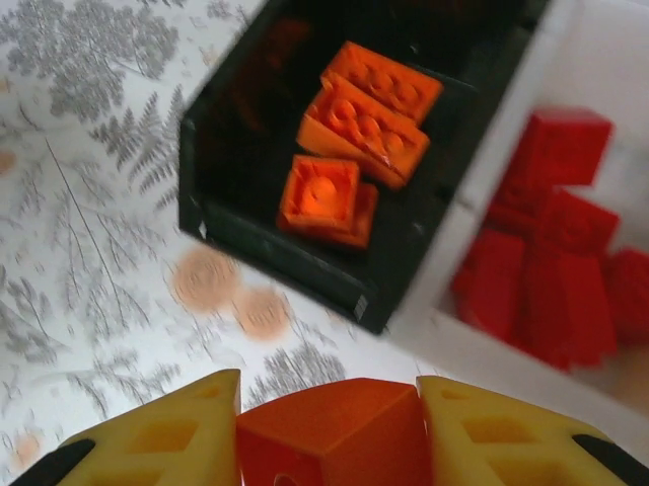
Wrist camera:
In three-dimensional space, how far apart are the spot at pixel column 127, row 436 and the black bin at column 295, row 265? Approximately 4.9 in
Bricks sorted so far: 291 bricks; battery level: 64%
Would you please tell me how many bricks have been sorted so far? 291 bricks
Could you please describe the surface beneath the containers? A white surface with plant patterns
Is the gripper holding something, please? Yes, it is.
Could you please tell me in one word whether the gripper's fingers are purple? Yellow
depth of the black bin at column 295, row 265 Approximately 7.3 in
